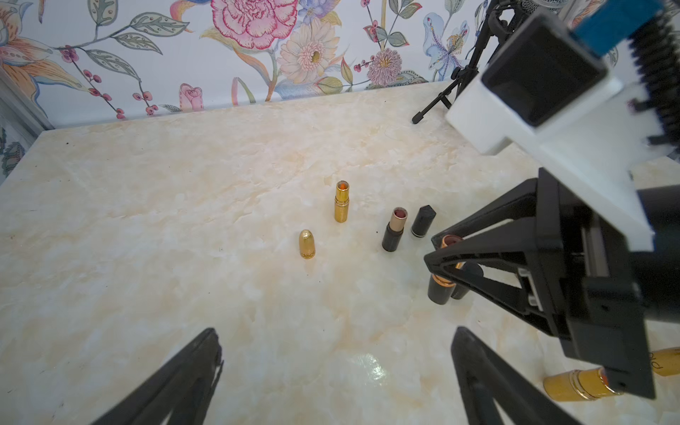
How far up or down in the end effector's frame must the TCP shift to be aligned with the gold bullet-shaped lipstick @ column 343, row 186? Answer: Shift 2.4 cm down.
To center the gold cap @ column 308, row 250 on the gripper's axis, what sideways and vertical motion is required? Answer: Shift 3.4 cm left and 8.2 cm down.
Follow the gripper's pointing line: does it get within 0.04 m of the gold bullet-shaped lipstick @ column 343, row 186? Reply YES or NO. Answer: YES
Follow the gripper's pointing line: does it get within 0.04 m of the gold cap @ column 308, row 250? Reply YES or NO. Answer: NO
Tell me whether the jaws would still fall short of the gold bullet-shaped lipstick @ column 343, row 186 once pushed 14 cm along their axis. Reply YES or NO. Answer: YES
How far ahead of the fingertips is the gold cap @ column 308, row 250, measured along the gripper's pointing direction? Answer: The gold cap @ column 308, row 250 is 16.7 cm ahead.
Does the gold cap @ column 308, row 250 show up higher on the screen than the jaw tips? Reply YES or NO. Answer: YES.
